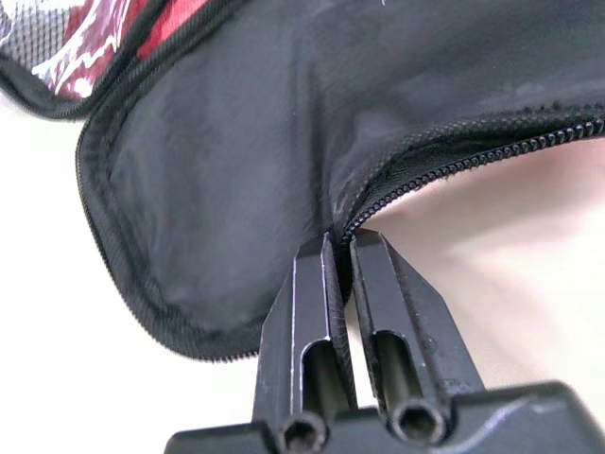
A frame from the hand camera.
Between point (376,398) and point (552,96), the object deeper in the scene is point (552,96).
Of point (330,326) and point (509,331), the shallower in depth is point (330,326).
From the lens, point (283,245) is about 109 millimeters away.
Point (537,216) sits 103 millimeters from the camera.
